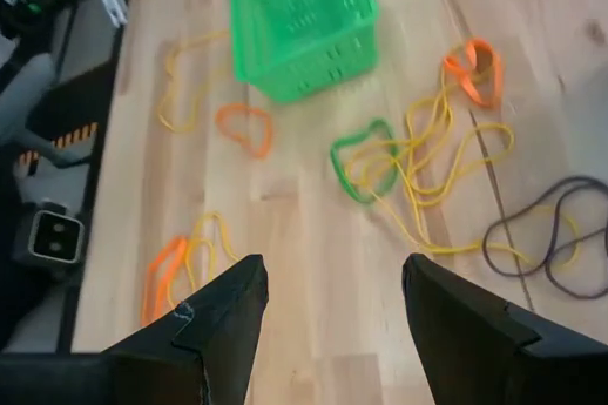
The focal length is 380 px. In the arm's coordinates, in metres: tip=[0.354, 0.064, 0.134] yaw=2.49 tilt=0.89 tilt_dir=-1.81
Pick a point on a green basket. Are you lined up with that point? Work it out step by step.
Green basket: at (321, 25)
Where the gripper would land if lowered straight down: (429, 330)
Offset right in the picture: about -0.058 m
Offset up in the picture: about 0.267 m
Picture right, in the arm's axes = (cos(yaw), sin(yaw)) = (cos(2.49), sin(2.49)) = (-0.795, 0.606)
Picture up, in the arm's axes = (-sin(yaw), cos(yaw)) = (-0.606, -0.795)
Move = offset right * picture right + offset up * picture up = -0.058 * (-0.795, 0.606) + 0.267 * (-0.606, -0.795) = (-0.116, -0.247) m
New position = tip + move = (0.354, 0.064) + (-0.116, -0.247) = (0.238, -0.183) m
Length of the move = sqrt((-0.116)^2 + (-0.247)^2) = 0.273 m
Lined up (within 0.02 m)? 0.273 >= 0.02, so no
